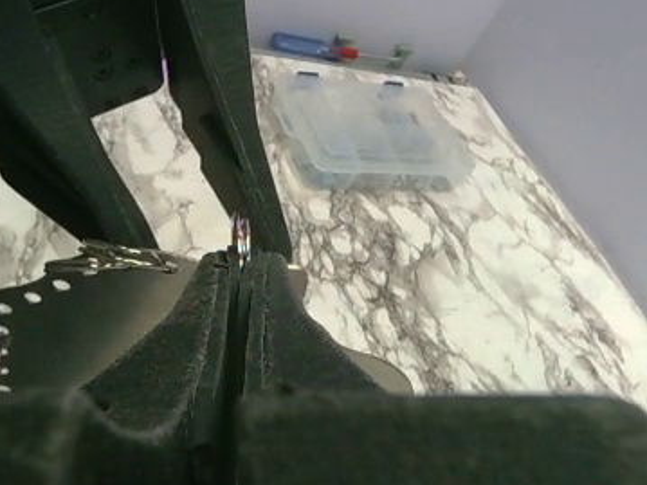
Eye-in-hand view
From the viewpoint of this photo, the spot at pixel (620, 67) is 82.1 cm away.
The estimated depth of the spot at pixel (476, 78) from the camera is 102.3 cm.
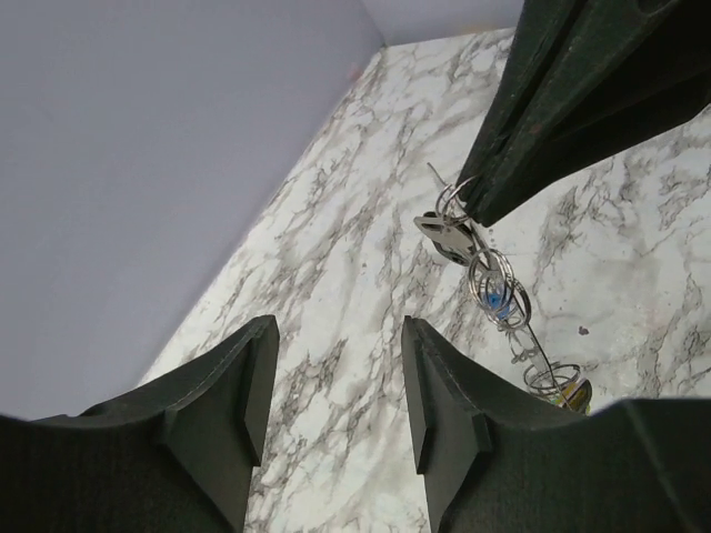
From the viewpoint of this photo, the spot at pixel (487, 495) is 6.2 cm away.
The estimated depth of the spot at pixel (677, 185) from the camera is 41.1 cm.
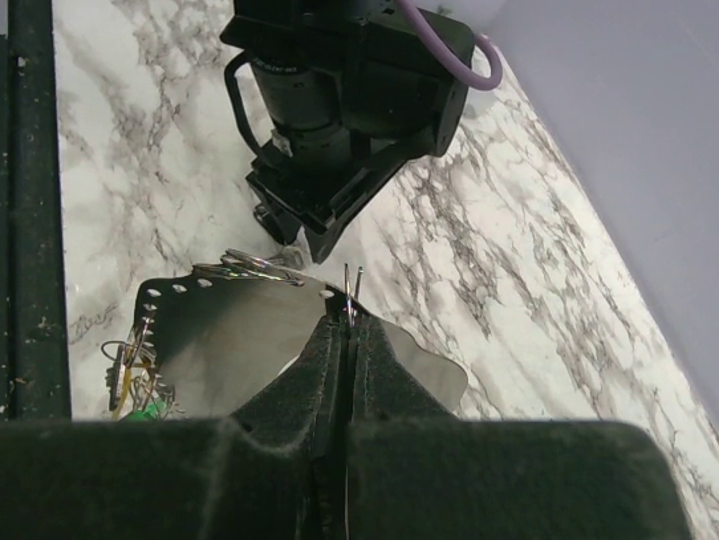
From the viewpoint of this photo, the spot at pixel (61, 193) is 40.8 cm away.
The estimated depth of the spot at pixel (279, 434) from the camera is 6.9 cm.
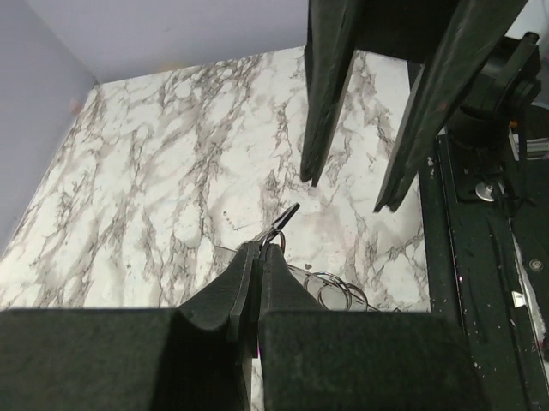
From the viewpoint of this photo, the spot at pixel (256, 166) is 53.2 cm away.
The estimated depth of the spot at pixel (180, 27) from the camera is 68.7 cm.
